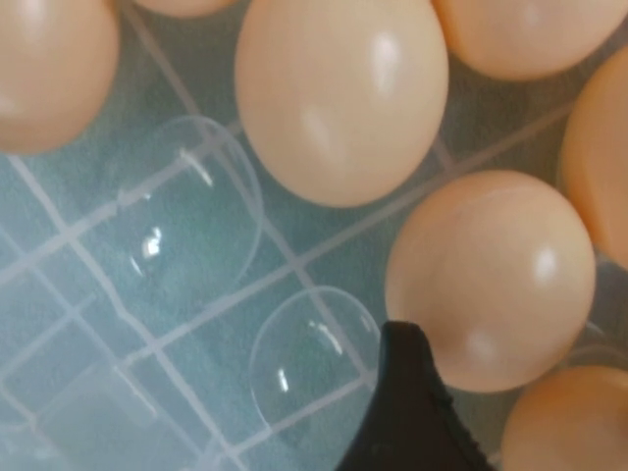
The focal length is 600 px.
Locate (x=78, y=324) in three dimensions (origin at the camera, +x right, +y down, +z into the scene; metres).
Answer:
(-0.069, 0.024, 0.174)

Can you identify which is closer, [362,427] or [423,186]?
[362,427]

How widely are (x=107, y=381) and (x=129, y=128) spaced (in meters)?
0.08

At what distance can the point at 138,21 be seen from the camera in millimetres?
151

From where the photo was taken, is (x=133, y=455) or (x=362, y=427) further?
(x=133, y=455)

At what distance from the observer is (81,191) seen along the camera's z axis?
163 millimetres

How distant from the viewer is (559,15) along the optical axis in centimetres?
10.8

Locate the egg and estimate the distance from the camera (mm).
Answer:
(490, 279), 117 mm

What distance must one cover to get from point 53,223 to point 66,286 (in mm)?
18

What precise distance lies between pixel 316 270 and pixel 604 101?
8.1cm

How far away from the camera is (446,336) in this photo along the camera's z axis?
0.12 metres

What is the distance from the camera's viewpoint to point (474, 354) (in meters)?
0.12

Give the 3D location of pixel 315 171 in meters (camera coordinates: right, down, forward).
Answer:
(0.000, -0.014, 0.117)

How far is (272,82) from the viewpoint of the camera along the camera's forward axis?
0.11m

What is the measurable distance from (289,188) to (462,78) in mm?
53

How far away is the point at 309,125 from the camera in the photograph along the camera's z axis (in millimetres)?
112

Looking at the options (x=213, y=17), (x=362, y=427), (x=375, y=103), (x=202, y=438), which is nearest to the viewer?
(x=362, y=427)

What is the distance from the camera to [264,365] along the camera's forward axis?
0.17 meters
